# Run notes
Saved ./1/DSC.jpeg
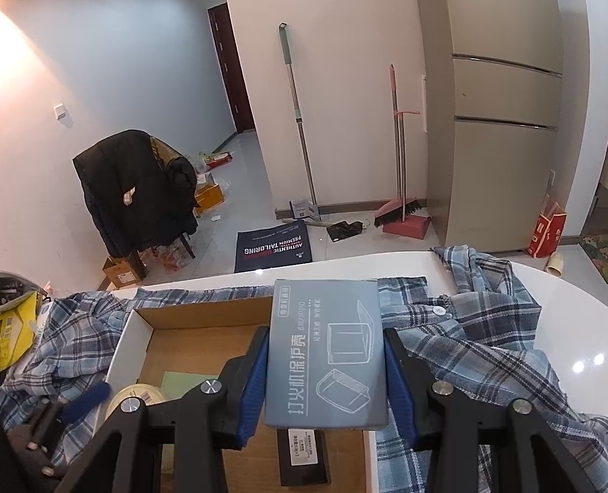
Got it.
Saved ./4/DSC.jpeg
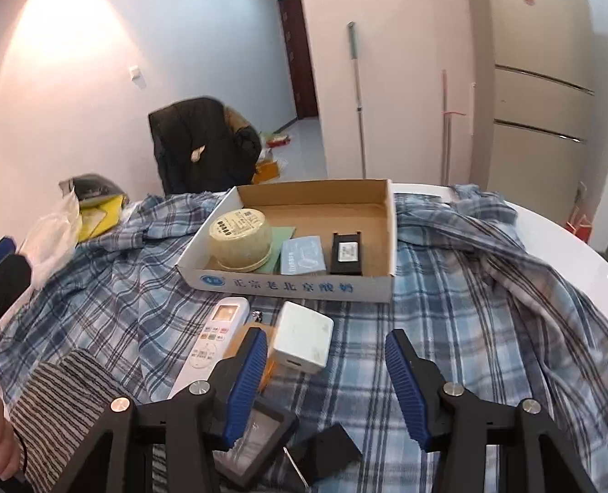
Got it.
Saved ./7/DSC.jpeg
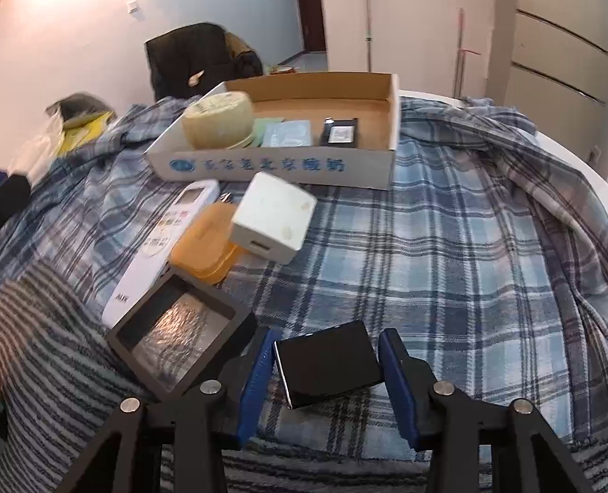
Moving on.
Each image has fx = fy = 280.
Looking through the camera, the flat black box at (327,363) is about 9.8 centimetres away.
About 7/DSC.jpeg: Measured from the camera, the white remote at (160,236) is 19.0 centimetres away.
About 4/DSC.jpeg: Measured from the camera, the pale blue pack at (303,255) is 30.8 centimetres away.
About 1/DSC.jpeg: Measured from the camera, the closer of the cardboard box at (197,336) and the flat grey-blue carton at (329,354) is the flat grey-blue carton.
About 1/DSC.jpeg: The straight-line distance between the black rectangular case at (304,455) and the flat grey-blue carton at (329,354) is 11.8 centimetres.
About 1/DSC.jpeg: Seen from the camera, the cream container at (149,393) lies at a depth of 17.0 centimetres.
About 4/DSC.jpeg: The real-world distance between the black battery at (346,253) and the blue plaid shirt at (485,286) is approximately 15.5 centimetres.
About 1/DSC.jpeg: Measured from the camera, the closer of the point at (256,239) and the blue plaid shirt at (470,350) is the blue plaid shirt at (470,350).
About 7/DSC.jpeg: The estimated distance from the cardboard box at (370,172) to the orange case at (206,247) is 13.0 centimetres.
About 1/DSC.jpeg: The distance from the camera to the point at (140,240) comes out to 135.3 centimetres.
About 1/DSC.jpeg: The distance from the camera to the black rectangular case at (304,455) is 15.7 centimetres.
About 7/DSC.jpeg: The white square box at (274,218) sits 16.9 centimetres from the camera.
